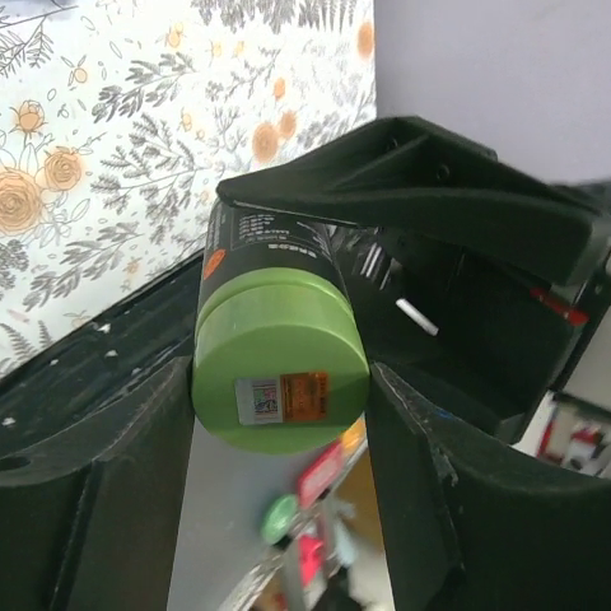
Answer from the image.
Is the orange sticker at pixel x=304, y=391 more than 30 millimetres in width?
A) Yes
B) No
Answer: B
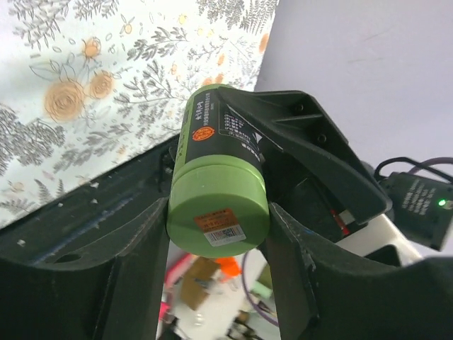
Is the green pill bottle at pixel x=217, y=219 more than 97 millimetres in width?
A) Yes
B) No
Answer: B
